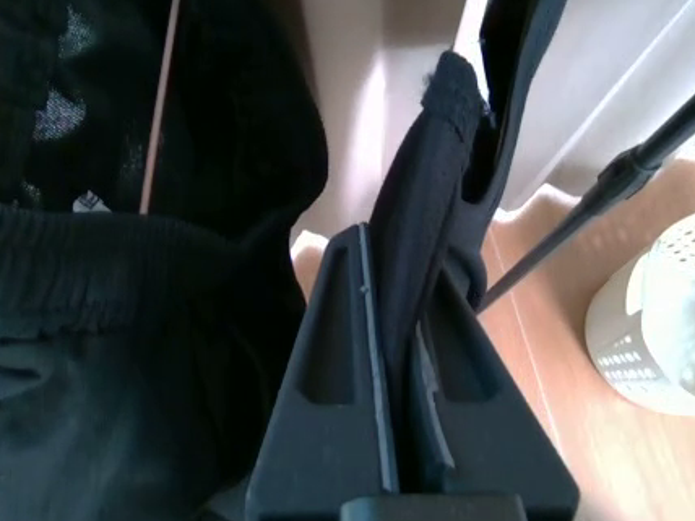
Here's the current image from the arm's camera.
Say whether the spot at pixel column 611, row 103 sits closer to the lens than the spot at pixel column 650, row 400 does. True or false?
true

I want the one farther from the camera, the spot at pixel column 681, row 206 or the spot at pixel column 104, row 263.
spot at pixel column 681, row 206

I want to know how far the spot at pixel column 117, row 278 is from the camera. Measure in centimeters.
18.7

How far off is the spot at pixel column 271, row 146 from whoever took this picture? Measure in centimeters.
28.1

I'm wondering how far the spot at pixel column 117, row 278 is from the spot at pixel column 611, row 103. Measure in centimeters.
77.2

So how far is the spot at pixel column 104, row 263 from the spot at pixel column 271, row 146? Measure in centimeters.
12.5

